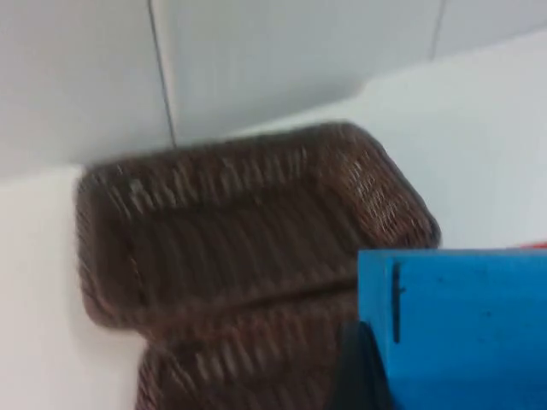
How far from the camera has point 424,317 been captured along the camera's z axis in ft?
0.302

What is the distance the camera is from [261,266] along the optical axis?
48.9 cm

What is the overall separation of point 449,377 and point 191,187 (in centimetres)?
44.9

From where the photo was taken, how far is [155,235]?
20.33 inches

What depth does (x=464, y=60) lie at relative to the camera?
793mm

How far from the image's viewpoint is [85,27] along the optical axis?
19.41 inches

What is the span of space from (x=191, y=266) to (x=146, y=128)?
0.197 metres

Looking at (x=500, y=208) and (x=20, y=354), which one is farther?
(x=500, y=208)

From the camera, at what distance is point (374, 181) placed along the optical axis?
51.8 centimetres

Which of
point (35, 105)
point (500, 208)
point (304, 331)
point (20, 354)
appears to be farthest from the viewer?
point (500, 208)

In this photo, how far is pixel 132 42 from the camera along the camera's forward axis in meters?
0.524

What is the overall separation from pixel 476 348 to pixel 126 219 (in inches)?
17.91

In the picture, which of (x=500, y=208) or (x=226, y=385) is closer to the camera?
(x=226, y=385)

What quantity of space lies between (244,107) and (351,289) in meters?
0.322

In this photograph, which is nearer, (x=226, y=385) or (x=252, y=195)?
(x=226, y=385)

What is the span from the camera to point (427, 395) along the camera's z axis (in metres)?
0.091

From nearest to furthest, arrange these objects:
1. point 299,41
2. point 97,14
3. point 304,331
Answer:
point 304,331 → point 97,14 → point 299,41

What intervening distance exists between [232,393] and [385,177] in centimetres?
24.7

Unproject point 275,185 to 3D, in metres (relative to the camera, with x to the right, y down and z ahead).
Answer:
(-0.001, -0.030, 0.547)

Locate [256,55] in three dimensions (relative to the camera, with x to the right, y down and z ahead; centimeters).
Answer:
(-2.3, -18.3, 60.6)

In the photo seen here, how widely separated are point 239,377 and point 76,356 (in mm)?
142

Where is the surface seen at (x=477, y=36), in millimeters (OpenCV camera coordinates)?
(292, -260, 772)

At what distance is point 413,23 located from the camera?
2.274 feet
